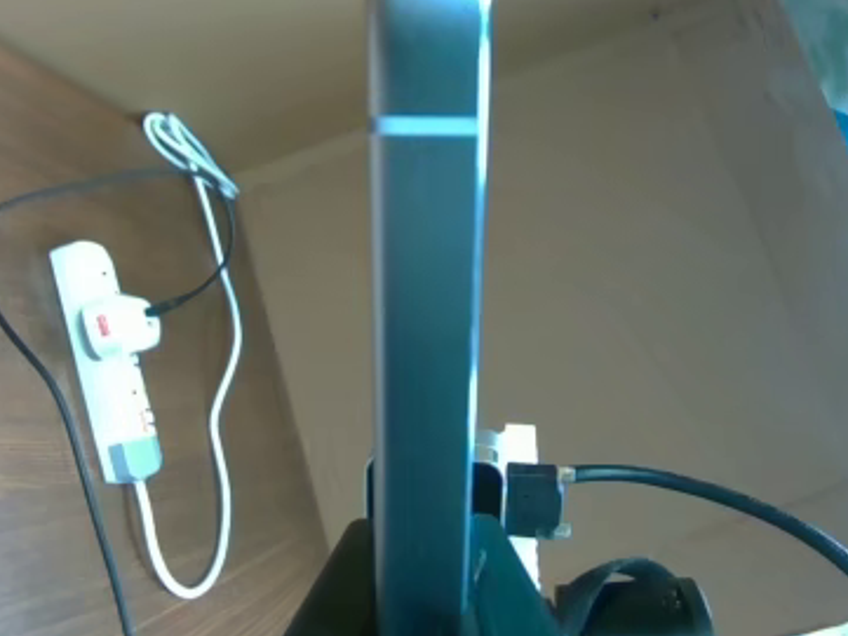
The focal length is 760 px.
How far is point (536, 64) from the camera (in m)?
0.993
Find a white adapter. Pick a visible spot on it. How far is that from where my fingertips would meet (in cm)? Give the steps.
Where the fingertips would meet: pixel (416, 557), depth ~ 9.5 cm
White adapter: pixel (111, 329), depth ~ 59.9 cm
Ahead = object depth - fingertip depth = 59.9 - 9.5 = 50.4 cm
Right of the fingertips ~ -24.6 cm
Down from the fingertips ~ -0.1 cm
Distance = sqrt(ahead**2 + right**2 + down**2) = sqrt(50.4**2 + (-24.6)**2 + (-0.1)**2) = 56.1 cm
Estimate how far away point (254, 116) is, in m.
0.939
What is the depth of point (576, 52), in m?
0.989
